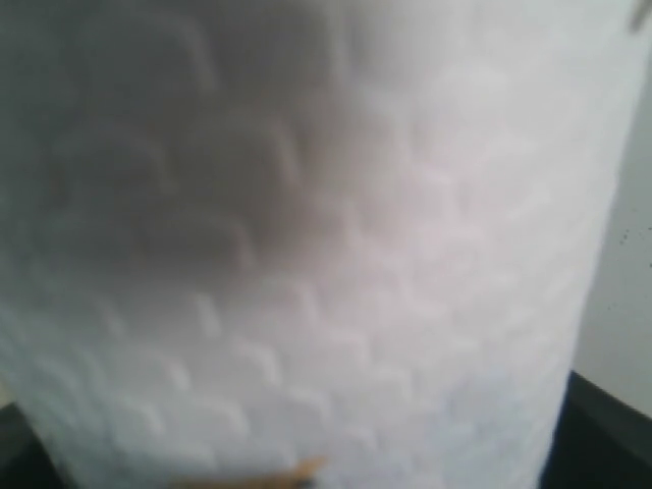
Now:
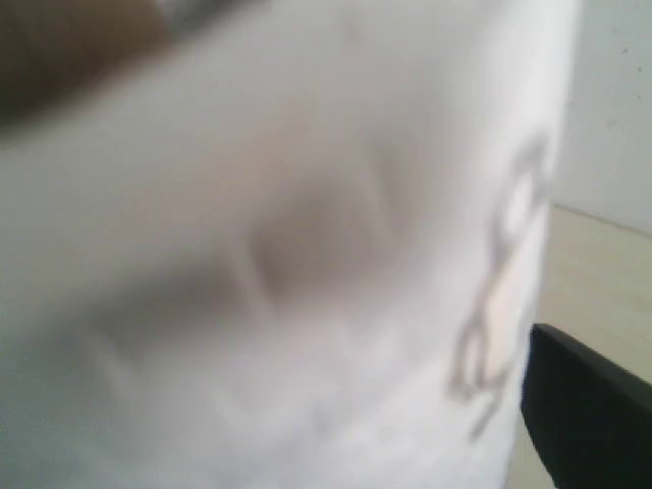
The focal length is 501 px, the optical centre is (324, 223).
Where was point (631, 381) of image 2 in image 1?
on the gripper
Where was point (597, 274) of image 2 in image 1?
out of view
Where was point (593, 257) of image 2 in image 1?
out of view
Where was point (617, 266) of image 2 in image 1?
out of view
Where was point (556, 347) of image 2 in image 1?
on the gripper
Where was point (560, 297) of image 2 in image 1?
out of view
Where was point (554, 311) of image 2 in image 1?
out of view
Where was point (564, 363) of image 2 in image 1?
on the gripper
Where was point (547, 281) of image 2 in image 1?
out of view
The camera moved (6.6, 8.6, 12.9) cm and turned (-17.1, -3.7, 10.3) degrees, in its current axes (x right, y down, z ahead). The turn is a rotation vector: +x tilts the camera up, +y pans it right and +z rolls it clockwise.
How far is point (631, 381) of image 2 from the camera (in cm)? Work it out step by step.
Same point in image 1: it moves with the camera, so can't triangulate
Depth by eye ≈ 9.2 cm
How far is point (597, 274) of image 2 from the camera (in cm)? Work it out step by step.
Same point in image 1: out of view, so can't triangulate
Depth by eye ≈ 33.3 cm
